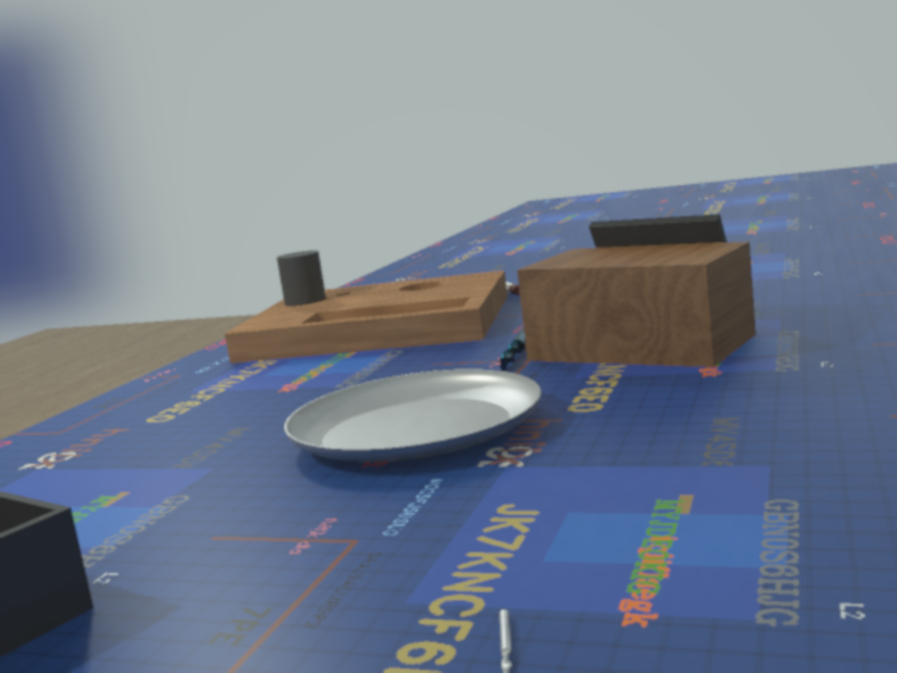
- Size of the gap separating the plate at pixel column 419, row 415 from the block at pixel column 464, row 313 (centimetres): 14.7 centimetres
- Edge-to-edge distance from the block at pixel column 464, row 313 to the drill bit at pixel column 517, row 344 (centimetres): 3.5 centimetres
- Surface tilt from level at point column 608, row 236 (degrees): 66°
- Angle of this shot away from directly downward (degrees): 78°
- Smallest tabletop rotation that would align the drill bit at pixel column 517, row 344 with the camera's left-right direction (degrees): 75°
